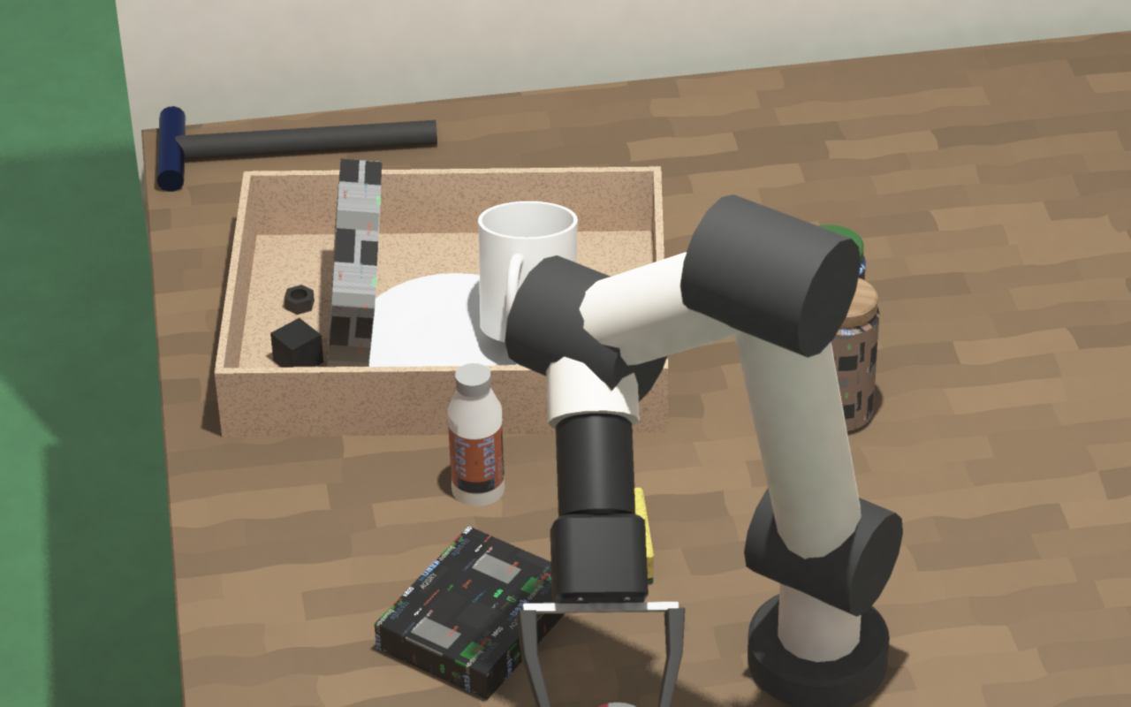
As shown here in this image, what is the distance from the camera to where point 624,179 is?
2867mm

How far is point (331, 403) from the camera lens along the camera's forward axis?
266.3cm

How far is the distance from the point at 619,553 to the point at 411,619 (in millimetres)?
350

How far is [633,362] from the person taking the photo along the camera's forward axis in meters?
2.195

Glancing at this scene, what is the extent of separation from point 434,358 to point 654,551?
0.321 meters

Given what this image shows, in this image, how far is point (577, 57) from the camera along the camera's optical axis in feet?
10.302

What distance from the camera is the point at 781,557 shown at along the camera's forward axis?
234.8 centimetres

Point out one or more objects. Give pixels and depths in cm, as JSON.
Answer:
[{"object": "bottle", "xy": [475, 438], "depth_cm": 256.3}, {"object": "box", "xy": [468, 612], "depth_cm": 246.9}]

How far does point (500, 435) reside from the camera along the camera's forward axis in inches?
101.58

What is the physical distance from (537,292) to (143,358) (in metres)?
1.735

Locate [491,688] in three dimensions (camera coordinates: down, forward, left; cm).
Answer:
(27.3, 243.3, 6.0)

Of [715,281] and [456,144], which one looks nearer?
[715,281]

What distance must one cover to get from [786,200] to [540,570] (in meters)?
0.601

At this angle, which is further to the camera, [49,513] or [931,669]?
[49,513]

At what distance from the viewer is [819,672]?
7.886ft

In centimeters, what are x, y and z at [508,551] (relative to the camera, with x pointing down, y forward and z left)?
(16.7, 252.5, 4.8)

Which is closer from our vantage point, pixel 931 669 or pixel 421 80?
pixel 931 669

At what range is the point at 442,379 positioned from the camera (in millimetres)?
2645
